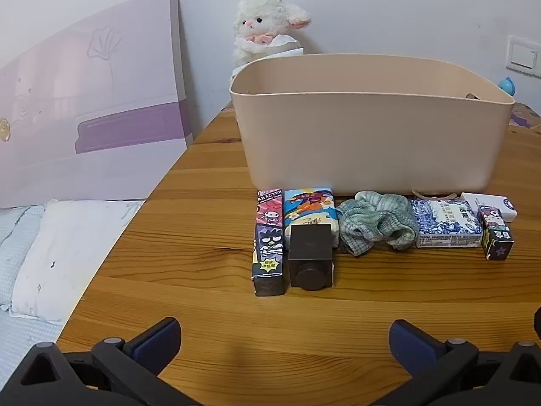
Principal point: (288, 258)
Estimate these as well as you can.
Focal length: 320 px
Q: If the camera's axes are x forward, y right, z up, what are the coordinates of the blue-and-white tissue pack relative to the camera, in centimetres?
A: (26.0, 14.2, 1.9)
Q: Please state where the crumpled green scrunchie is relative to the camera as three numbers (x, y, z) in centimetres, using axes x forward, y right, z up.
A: (23.3, 6.6, 1.6)
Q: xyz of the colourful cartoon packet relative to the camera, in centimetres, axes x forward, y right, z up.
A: (28.8, 2.0, 3.3)
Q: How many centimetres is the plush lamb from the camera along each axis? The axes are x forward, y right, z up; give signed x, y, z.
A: (52.3, -4.9, 42.9)
